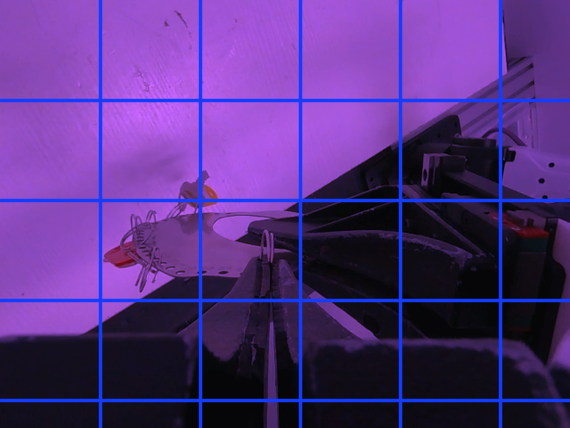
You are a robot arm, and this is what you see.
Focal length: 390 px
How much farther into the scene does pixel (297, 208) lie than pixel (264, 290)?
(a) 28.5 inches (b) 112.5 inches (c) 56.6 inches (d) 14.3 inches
(d)
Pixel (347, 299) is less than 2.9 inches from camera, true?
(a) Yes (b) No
(b)
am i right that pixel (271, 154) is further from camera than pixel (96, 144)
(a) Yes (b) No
(a)
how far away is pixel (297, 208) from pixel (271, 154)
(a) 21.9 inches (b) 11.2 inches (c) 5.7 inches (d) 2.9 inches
(d)
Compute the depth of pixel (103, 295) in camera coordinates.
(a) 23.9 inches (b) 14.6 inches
(b)
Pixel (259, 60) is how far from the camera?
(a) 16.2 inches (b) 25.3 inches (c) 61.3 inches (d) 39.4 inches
(a)
